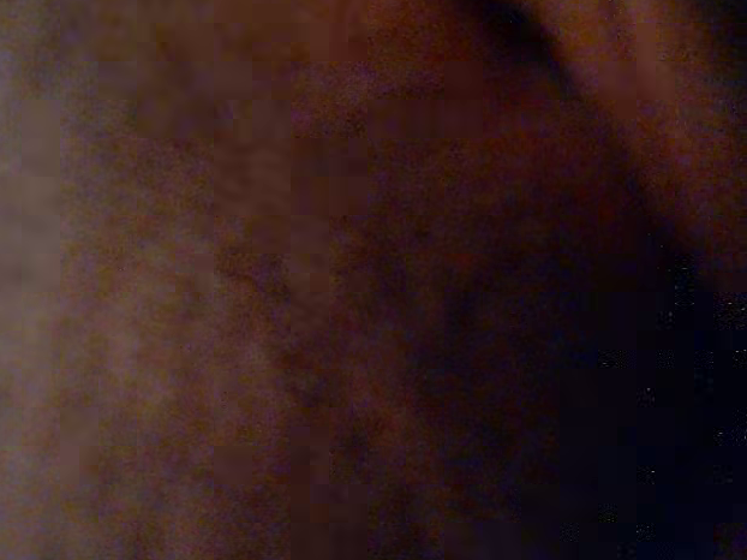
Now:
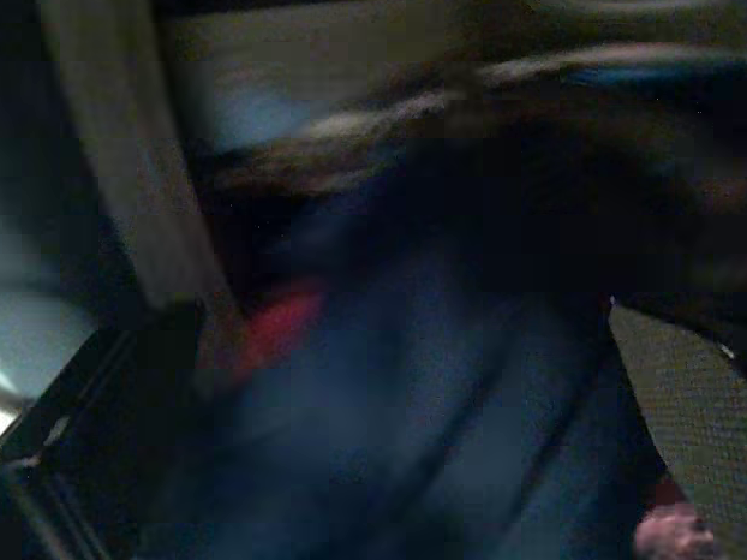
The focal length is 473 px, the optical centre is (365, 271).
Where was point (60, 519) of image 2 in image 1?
on the gripper
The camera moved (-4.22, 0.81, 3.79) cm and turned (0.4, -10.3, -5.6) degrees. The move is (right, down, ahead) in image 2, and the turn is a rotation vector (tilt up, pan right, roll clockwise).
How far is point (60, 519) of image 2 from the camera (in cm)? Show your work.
Match in image 1: it moves with the camera, so can't triangulate
Depth by eye: about 6.2 cm
